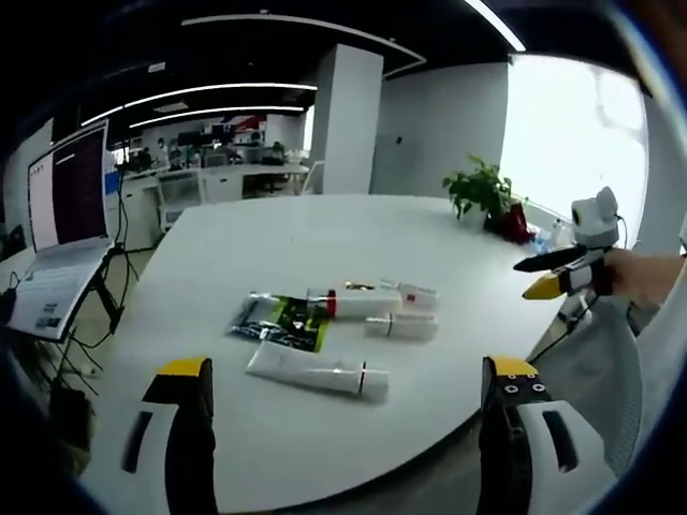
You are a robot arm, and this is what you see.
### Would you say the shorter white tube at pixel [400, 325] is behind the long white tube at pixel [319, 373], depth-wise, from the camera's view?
Yes.

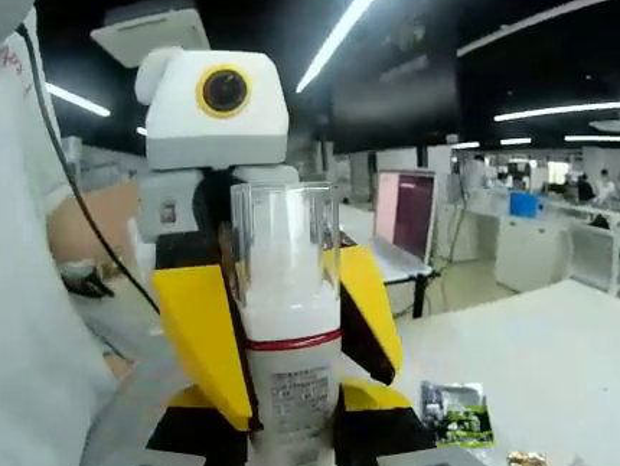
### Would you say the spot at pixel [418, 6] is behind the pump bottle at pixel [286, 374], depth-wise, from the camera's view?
Yes.

